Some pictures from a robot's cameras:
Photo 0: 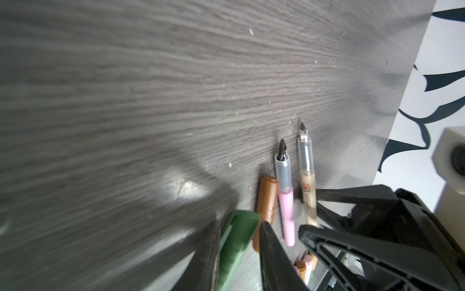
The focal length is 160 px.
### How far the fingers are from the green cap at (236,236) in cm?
0.2 cm.

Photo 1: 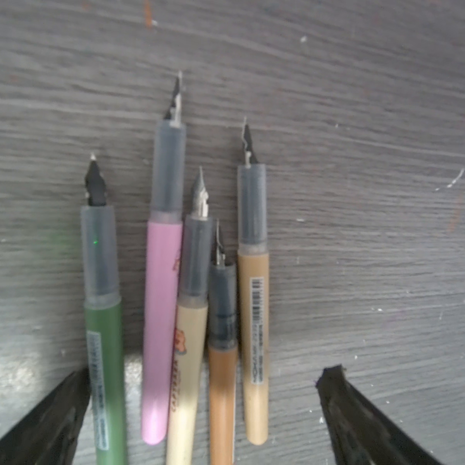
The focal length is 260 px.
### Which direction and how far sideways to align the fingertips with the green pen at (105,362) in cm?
3.4 cm left.

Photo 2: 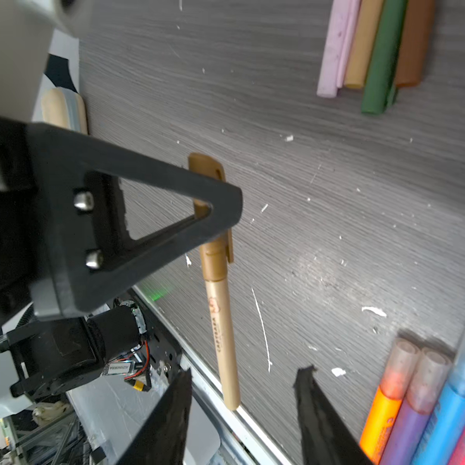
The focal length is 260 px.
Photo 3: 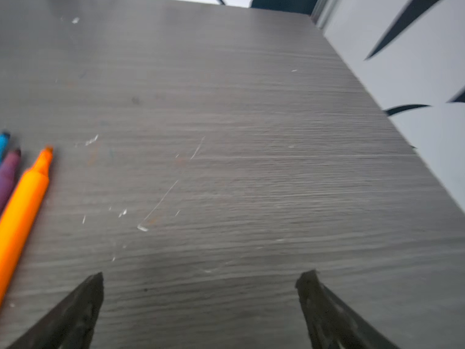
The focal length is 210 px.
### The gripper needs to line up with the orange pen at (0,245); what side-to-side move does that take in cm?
12.2 cm left.

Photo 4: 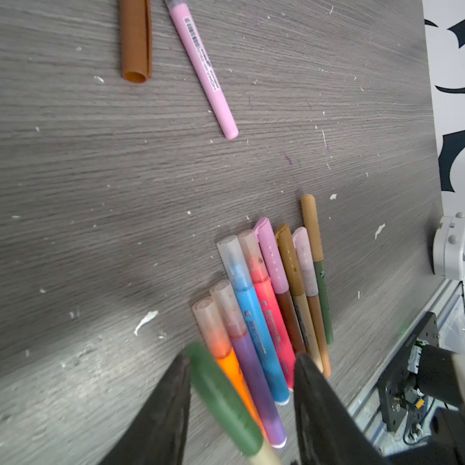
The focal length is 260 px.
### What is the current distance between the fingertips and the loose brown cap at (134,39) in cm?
16.3 cm.

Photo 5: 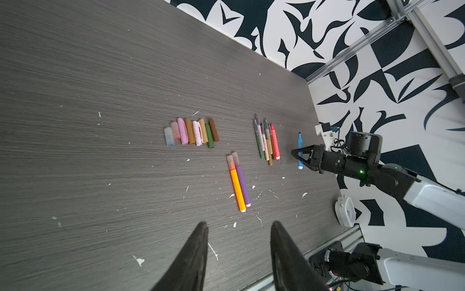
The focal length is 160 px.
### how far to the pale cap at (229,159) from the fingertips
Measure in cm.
33.6 cm.

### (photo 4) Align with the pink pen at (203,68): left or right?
Left.

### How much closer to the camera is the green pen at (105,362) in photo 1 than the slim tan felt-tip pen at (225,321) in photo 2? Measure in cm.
5.1 cm.

